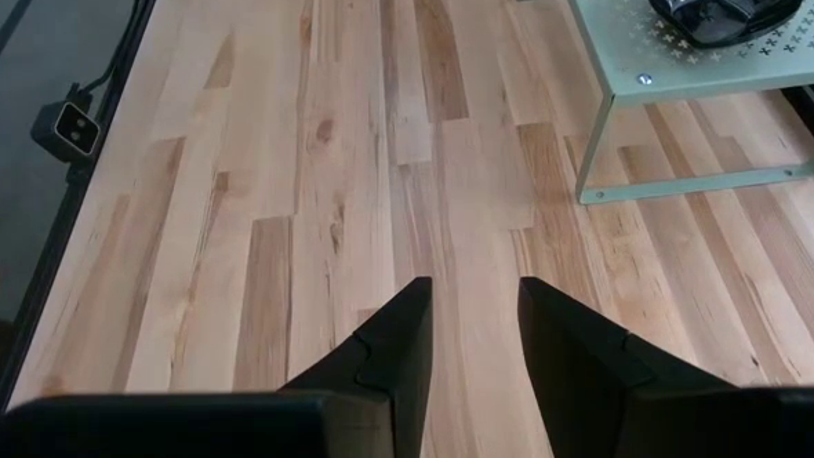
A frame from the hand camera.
Query: How far in front of the end effector tip, along its axis, is the wavy black dish located at (726, 4)? Measure in centimeters. Return JSON.
Result: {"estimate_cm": 22.3}
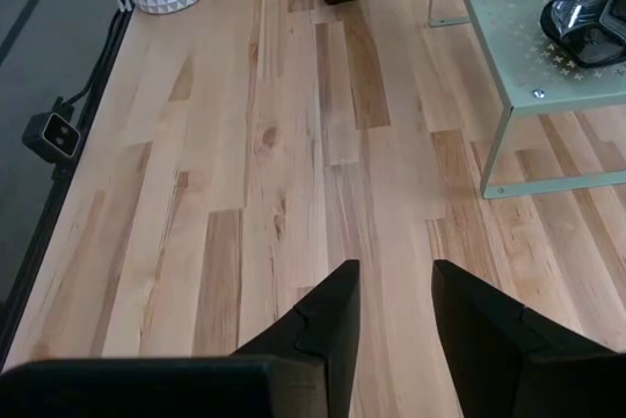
Query: How far in front of the end effector tip, along its axis, is the wavy black dish located at (606, 30)? Measure in centimeters. Return JSON.
Result: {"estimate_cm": 22.2}
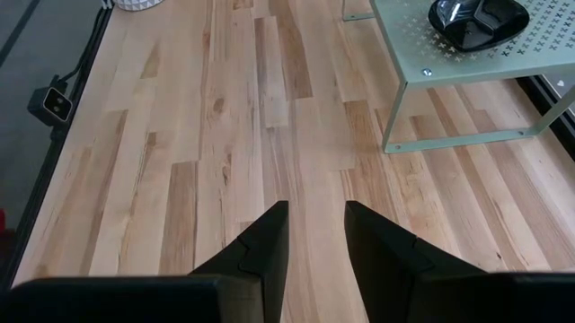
Query: How far in front of the end effector tip, along its axis, is the wavy black dish located at (478, 23)? Measure in centimeters. Return JSON.
Result: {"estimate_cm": 22.4}
